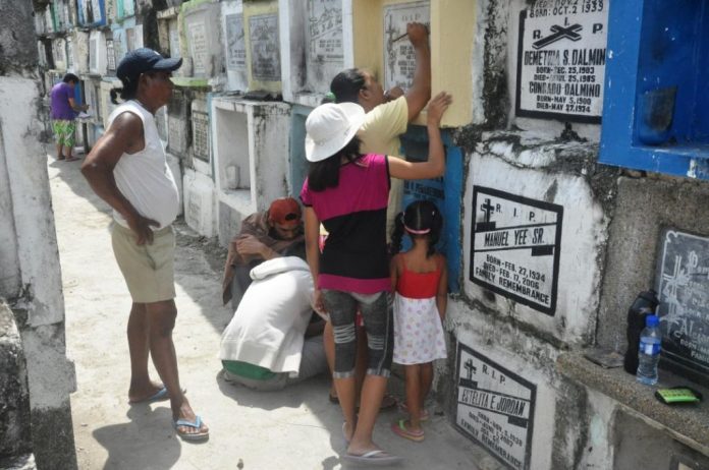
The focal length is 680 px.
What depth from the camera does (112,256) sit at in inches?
270

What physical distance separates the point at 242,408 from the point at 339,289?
3.70 ft

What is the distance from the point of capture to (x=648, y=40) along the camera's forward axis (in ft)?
7.23

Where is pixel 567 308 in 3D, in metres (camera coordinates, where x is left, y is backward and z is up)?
(-0.86, -2.75, -0.30)

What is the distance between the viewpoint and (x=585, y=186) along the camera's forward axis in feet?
8.56

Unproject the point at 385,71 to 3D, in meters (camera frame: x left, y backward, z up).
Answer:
(-0.19, -4.13, 0.99)

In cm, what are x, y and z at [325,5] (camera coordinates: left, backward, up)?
(21, -482, 163)

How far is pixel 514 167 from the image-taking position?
9.89 ft

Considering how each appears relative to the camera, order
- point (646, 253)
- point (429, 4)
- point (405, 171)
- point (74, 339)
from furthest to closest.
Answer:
point (74, 339) → point (429, 4) → point (405, 171) → point (646, 253)

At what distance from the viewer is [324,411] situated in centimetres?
380

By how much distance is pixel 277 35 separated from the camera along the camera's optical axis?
5648 mm

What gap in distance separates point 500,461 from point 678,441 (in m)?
1.07

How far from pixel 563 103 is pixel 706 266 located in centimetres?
102

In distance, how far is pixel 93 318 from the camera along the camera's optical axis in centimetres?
516

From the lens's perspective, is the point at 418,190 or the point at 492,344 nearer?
the point at 492,344

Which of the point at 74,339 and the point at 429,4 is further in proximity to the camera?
the point at 74,339

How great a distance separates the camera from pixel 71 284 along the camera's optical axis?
19.7ft

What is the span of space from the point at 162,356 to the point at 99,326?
1.79 metres

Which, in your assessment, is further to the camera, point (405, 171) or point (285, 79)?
point (285, 79)

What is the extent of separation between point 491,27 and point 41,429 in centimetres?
274

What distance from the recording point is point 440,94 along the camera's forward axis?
3.29 metres

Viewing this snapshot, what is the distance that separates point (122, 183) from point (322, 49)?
224 centimetres

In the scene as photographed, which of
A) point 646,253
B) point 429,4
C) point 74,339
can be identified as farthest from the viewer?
point 74,339
